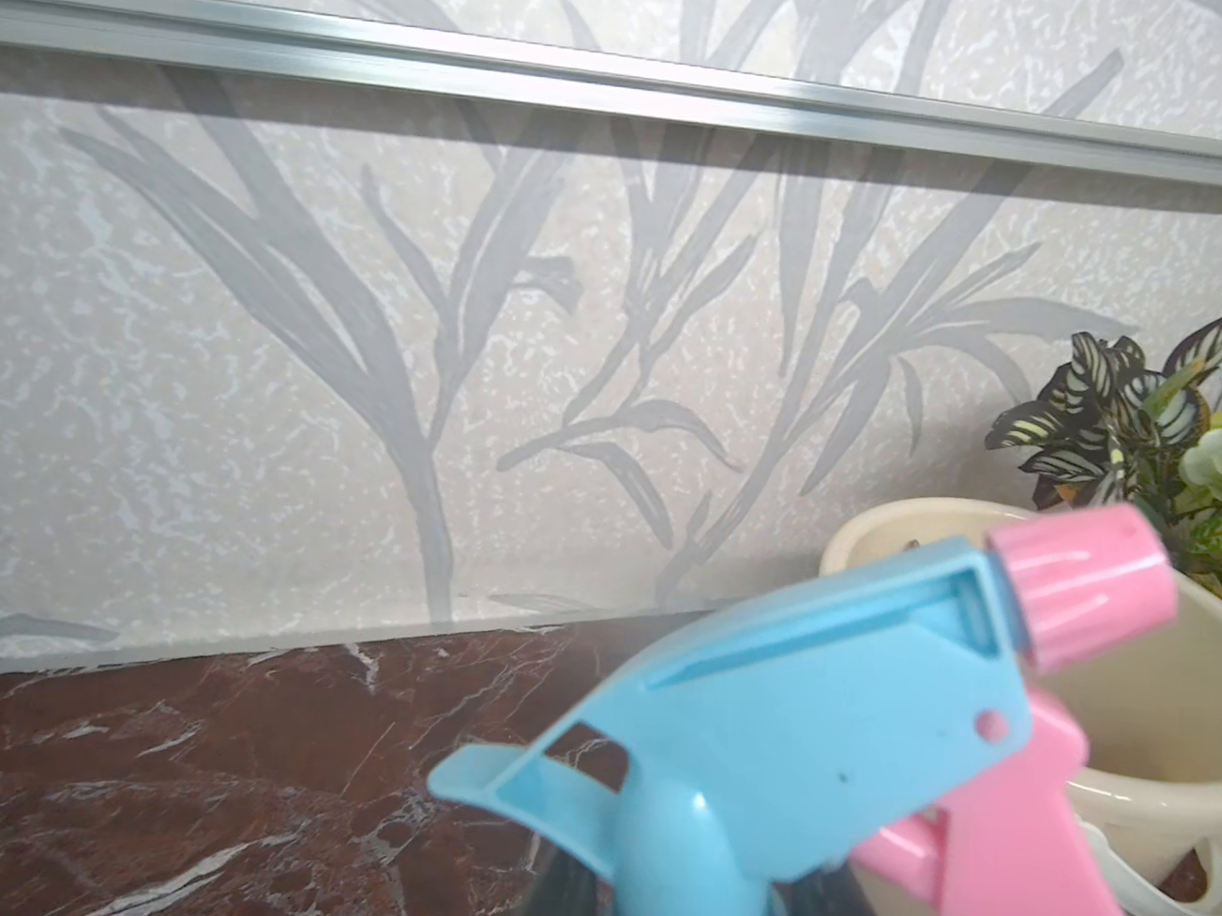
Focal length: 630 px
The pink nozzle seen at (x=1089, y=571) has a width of 0.6 in.
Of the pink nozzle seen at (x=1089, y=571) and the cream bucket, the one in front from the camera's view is the pink nozzle.
